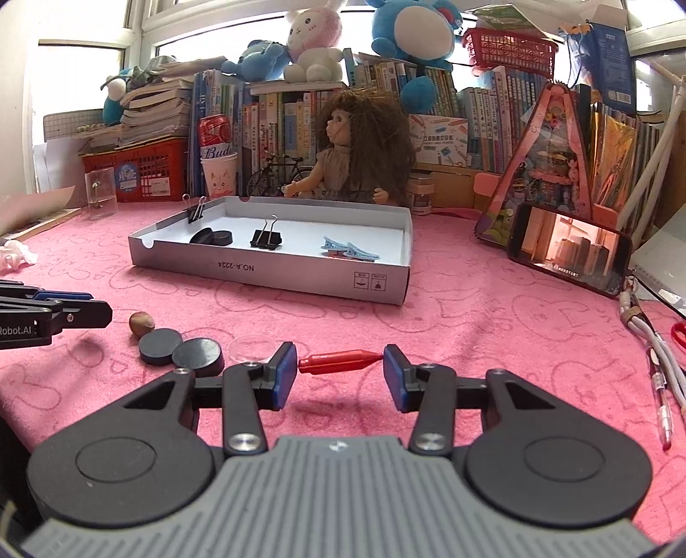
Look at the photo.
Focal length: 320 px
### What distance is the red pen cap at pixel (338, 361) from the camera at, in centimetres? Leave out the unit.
14.9

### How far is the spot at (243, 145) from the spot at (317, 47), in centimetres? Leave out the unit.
29.2

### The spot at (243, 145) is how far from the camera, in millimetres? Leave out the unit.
654

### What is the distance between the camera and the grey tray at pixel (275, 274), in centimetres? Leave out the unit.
28.0

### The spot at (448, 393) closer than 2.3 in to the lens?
No.

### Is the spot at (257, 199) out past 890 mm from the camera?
No.

